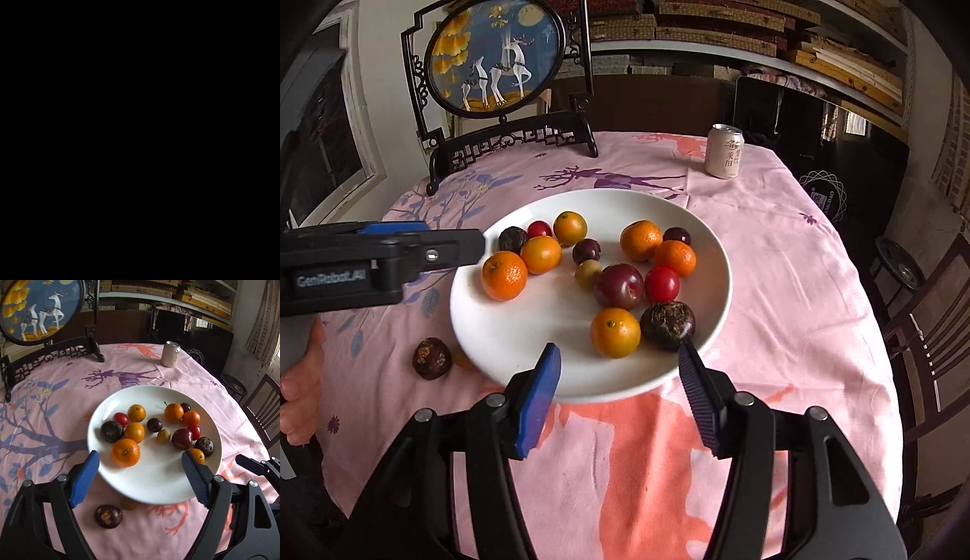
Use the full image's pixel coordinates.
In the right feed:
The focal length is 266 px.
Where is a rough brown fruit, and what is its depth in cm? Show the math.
Pixel: (668, 326)
Endpoints: (649, 343), (687, 304)
Size in pixels = √((687 − 649)² + (343 − 304)²) = 54 px
Real size ≈ 3.9 cm
Depth = focal length × real size ÷ size in pixels = 266 × 3.9 ÷ 54 = 19.2 cm
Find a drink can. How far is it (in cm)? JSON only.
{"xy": [724, 151], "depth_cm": 37.7}
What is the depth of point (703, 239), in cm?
24.8
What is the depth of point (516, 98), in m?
0.425
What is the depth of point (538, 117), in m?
0.466
